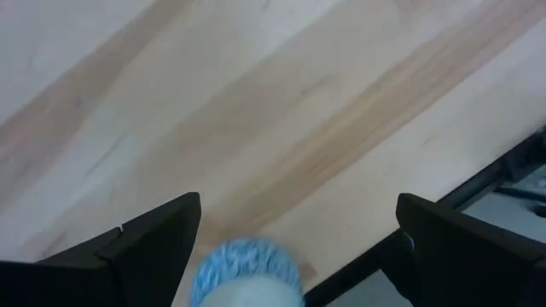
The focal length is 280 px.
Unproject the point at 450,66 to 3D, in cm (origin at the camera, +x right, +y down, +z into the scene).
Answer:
(9.7, -5.0, 15.2)

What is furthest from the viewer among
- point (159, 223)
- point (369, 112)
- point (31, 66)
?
point (369, 112)

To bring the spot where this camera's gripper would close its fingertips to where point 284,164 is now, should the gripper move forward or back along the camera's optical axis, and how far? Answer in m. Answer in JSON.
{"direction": "forward", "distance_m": 0.046}

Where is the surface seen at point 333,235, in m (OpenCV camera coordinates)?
(0.037, 0.052, 0.179)

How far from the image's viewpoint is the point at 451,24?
14.4 cm

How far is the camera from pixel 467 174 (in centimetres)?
18.1

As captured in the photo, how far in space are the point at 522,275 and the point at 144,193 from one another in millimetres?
151

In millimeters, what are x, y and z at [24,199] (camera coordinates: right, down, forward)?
(-125, 22, 136)

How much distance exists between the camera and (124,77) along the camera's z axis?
0.125 meters

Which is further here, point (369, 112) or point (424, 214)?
point (369, 112)

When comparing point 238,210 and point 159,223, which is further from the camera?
point 238,210

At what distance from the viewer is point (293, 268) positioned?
15.4 cm

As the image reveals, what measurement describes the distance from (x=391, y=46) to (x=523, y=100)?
3.91 inches

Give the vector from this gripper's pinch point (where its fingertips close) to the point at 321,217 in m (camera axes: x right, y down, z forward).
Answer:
(0.018, 0.019, 0.063)

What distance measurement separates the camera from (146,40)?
122 millimetres

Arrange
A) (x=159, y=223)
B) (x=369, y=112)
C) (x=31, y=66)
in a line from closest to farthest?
(x=159, y=223), (x=31, y=66), (x=369, y=112)

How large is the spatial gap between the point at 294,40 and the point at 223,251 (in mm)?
114

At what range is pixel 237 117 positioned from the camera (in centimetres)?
14.1

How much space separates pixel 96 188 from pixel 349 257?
15.9 centimetres

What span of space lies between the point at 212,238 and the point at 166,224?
8.9 centimetres

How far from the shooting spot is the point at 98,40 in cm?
11.8

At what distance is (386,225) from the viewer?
0.184 meters

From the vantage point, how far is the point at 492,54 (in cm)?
15.4

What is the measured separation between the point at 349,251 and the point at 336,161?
0.226ft

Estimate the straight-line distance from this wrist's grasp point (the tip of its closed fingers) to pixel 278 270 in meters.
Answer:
0.053

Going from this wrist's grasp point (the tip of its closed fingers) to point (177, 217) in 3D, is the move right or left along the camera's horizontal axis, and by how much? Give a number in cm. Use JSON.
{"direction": "left", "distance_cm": 4.1}

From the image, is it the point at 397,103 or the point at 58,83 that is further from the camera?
the point at 397,103
